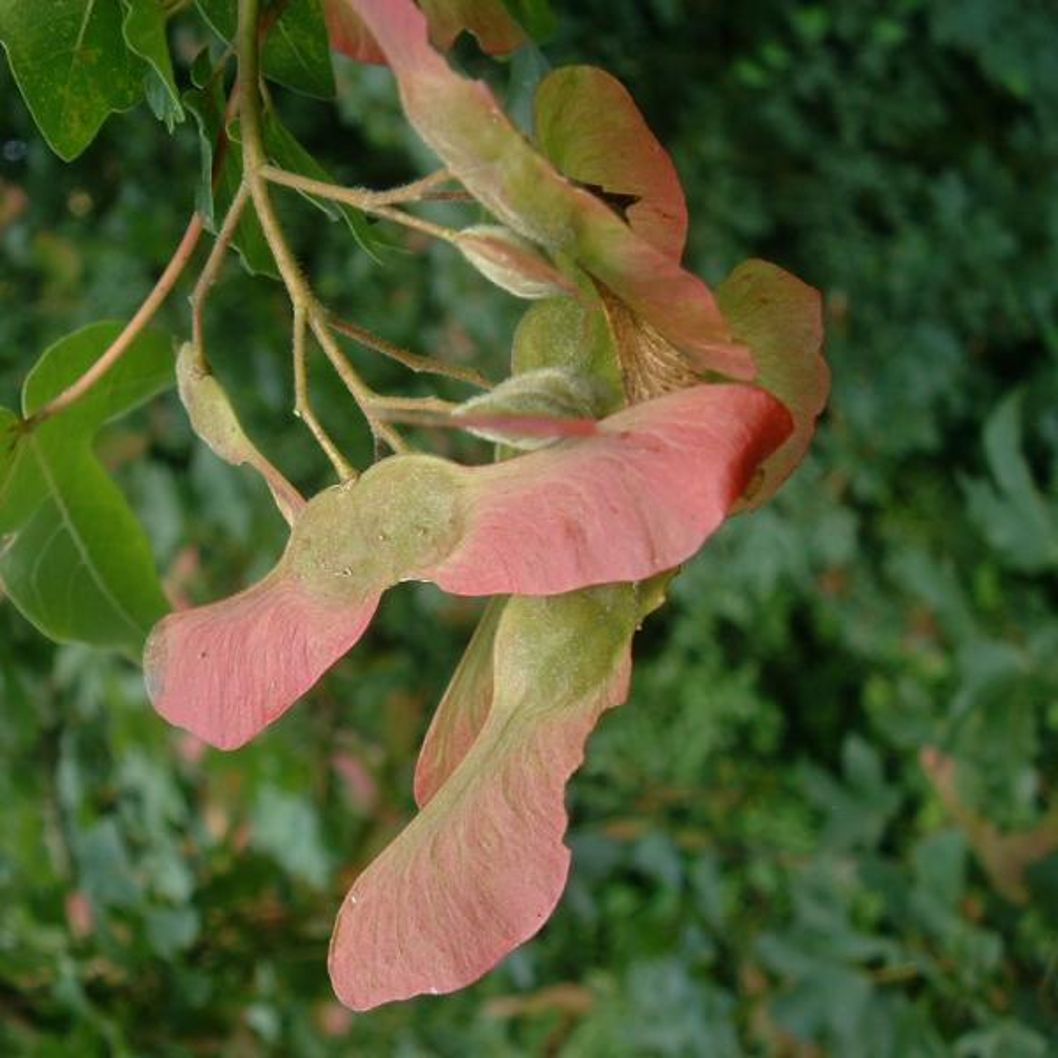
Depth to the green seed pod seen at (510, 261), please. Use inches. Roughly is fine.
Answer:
About 7 inches from the camera.
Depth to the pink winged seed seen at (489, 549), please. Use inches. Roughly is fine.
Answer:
About 7 inches from the camera.
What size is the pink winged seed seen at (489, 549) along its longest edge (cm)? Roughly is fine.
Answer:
around 5 centimeters
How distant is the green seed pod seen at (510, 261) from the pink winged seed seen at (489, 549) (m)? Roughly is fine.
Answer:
The distance is about 0.02 meters.
